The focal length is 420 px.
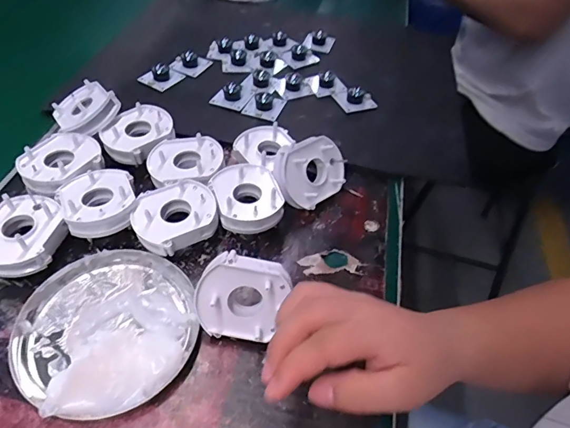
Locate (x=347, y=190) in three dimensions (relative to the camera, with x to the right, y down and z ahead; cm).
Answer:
(6.4, -2.5, 42.7)

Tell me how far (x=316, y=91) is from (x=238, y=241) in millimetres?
256

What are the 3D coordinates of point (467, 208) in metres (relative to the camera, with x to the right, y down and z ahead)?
(0.480, -0.015, 1.101)

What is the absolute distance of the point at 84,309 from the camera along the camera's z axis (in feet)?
1.07

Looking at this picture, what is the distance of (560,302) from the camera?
31.9 centimetres

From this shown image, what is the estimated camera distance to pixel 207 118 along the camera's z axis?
0.50m

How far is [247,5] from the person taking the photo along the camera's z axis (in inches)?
27.78

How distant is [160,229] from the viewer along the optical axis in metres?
0.34

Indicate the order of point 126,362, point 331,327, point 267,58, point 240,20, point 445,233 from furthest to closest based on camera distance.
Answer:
point 445,233 → point 240,20 → point 267,58 → point 126,362 → point 331,327

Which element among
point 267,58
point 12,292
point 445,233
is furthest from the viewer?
point 445,233

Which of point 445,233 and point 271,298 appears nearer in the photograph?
point 271,298

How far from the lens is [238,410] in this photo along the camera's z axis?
288 millimetres

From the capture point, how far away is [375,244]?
0.39m

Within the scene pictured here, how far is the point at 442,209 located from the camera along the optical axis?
1.09 m

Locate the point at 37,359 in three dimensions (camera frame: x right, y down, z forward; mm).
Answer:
(-177, 104, 299)

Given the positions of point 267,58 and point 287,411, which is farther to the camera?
point 267,58

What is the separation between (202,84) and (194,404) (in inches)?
15.04

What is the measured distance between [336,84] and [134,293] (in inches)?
13.83

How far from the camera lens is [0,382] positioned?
0.944 ft

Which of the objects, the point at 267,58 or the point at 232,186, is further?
the point at 267,58

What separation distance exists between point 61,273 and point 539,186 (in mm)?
1153

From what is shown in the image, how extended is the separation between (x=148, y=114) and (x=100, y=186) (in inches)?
4.21

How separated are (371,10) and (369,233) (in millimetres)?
636
